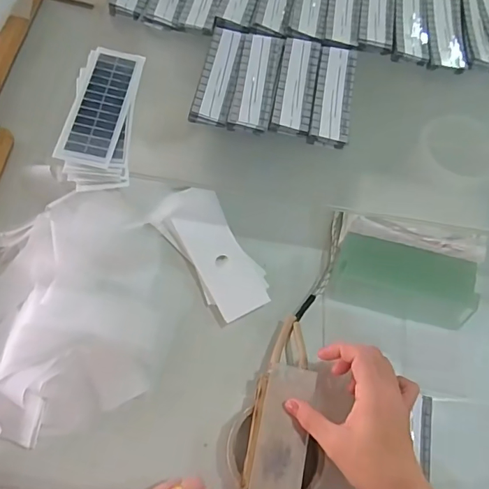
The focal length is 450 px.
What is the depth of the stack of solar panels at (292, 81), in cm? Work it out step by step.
Edge pixels: (306, 40), (288, 134)
Actual span ≈ 10.4 cm
Apparent span = √((306 - 288)² + (134 - 40)²) = 96 px
Distance from the camera = focal length × actual span / apparent span = 450 × 10.4 / 96 = 48.8 cm
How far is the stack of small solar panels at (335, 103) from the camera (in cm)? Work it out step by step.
Edge pixels: (341, 48), (326, 145)
Actual span ≈ 10.7 cm
Apparent span = √((341 - 326)² + (145 - 48)²) = 98 px
Distance from the camera = focal length × actual span / apparent span = 450 × 10.7 / 98 = 49.1 cm
